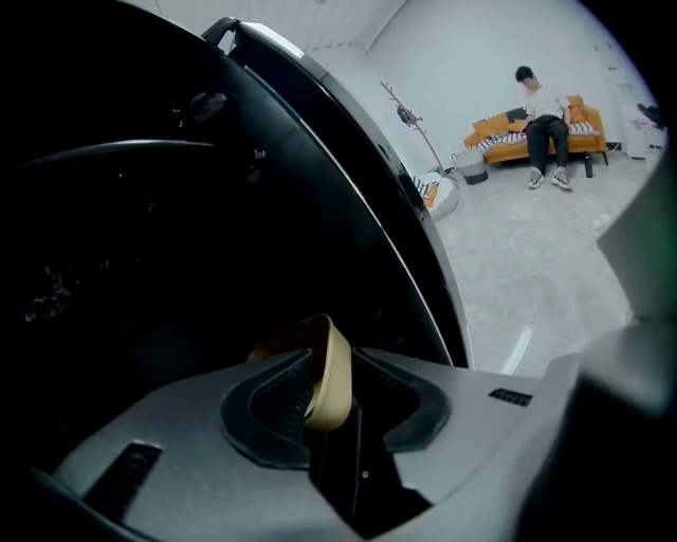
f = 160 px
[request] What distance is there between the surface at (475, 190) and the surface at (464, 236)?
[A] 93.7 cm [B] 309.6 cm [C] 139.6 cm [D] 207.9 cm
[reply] A
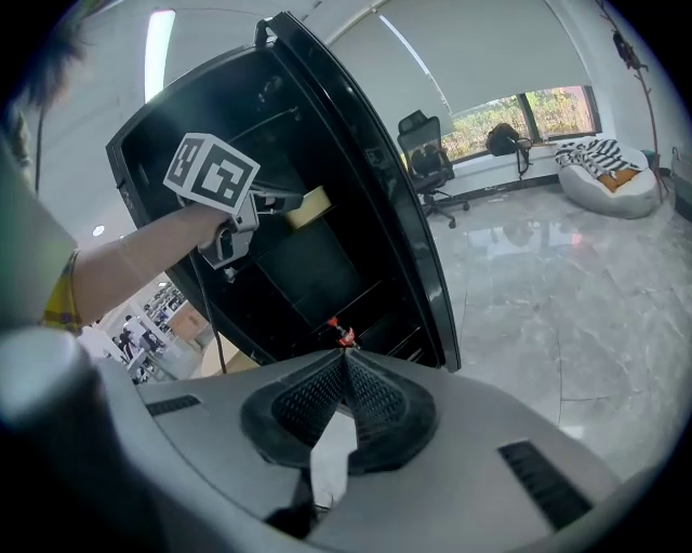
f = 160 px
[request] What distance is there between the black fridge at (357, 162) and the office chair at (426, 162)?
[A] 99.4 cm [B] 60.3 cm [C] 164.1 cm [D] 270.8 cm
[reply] C
